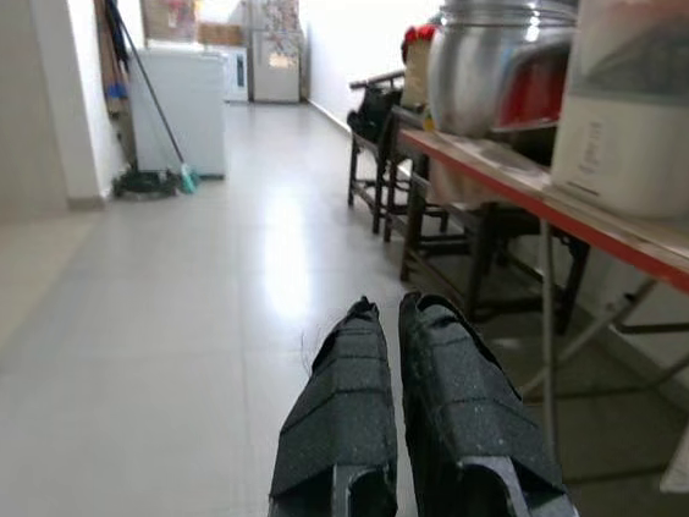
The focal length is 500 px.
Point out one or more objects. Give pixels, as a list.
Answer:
- white appliance (182, 105)

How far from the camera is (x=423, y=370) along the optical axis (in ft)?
0.239

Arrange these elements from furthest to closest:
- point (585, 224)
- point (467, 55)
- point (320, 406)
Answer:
point (467, 55), point (585, 224), point (320, 406)

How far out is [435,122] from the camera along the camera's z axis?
3.713 feet

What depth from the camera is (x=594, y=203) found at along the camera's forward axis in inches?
24.08

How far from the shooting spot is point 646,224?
549 mm

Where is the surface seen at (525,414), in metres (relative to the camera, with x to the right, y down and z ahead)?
(0.025, 0.021, 0.068)

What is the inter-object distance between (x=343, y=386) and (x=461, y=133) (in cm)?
107.4

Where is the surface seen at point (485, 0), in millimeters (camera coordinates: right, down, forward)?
(271, -493, 972)

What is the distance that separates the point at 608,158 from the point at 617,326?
1.407 ft

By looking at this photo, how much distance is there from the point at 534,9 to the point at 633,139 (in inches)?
20.28

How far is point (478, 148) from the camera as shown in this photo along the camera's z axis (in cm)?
95.0

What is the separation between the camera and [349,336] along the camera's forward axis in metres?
0.080

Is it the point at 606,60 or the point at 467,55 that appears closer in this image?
the point at 606,60

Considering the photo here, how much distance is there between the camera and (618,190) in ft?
1.884

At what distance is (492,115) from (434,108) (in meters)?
0.144

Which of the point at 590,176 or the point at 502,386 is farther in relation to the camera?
the point at 590,176

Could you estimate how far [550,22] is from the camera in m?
0.949
